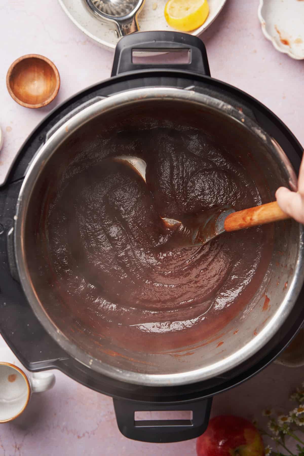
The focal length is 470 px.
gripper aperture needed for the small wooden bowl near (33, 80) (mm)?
Approximately 54 millimetres
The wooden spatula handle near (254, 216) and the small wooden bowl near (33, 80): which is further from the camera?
The small wooden bowl
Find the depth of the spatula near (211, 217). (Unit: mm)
Approximately 433 millimetres
